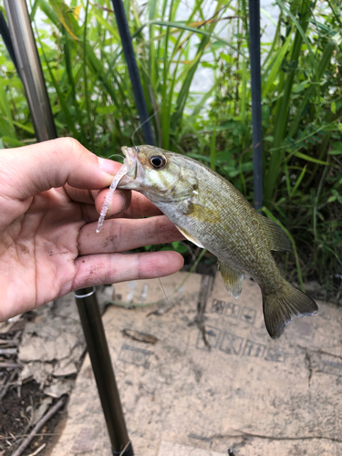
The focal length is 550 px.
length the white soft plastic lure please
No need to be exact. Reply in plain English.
Maybe 42 millimeters.
